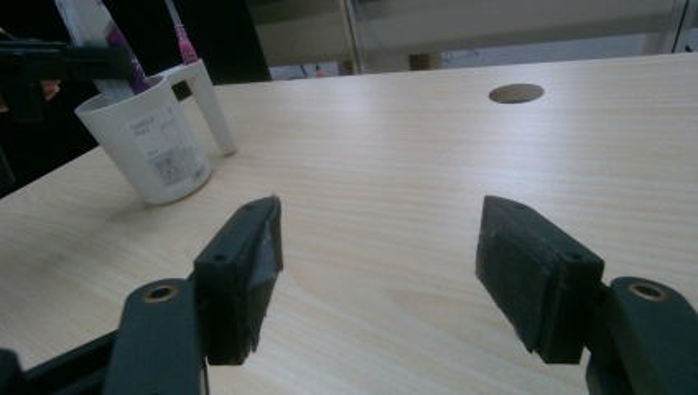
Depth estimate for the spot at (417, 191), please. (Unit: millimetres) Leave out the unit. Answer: 258
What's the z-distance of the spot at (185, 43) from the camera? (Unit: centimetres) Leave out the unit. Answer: 32.8
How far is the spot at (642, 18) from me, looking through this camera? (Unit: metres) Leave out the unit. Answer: 1.192
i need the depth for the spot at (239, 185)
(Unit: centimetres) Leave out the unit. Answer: 32.6
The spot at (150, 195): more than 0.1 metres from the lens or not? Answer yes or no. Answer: yes
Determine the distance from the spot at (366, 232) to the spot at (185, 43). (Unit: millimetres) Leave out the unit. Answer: 250
